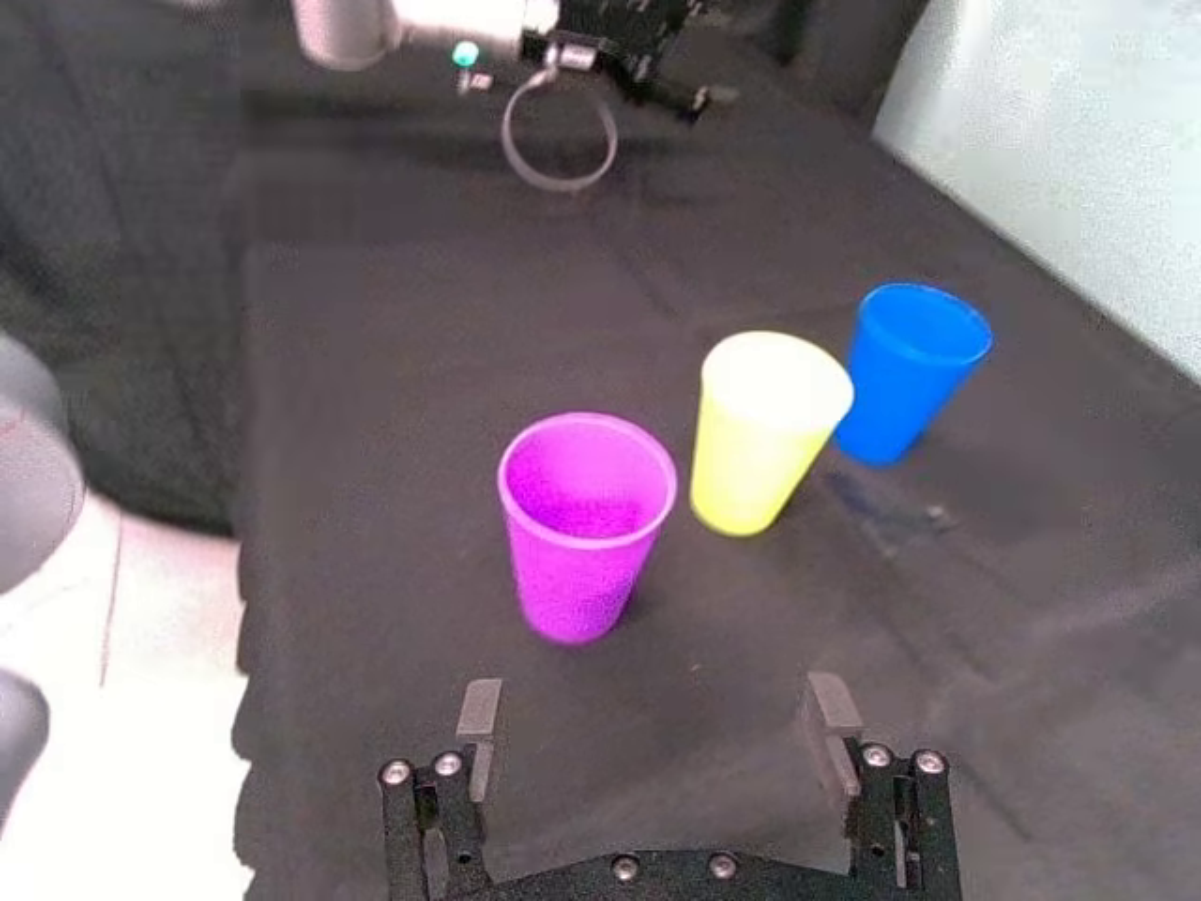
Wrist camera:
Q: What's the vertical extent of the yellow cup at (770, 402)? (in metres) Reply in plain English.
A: The yellow cup at (770, 402) stands 0.085 meters high.
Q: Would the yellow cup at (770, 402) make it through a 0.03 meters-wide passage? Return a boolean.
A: false
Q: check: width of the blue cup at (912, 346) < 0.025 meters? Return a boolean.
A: false
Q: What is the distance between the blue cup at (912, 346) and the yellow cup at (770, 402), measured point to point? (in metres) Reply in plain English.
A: The real-world distance between the blue cup at (912, 346) and the yellow cup at (770, 402) is approximately 0.130 meters.
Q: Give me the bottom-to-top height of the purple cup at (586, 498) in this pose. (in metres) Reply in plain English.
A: In this pose, the height of the purple cup at (586, 498) is 0.086 meters.
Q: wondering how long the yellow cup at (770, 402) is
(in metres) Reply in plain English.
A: Based on the photo, the length of the yellow cup at (770, 402) is estimated at 0.096 meters.
